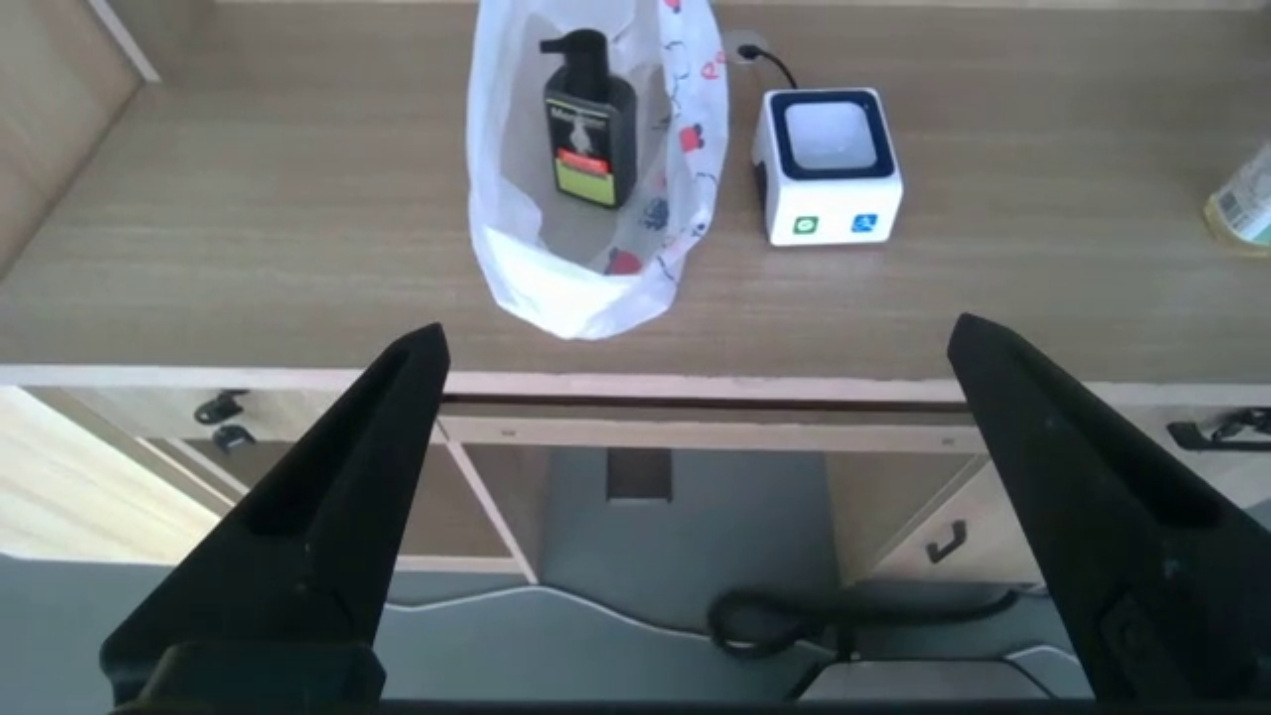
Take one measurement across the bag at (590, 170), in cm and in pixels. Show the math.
Actual size: about 17.2 cm
Edges: (467, 170), (721, 170)
Size in the image = 721 - 467 = 254 px
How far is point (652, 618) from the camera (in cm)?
103.0
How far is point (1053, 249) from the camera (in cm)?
50.7
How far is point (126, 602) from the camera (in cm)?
107.3
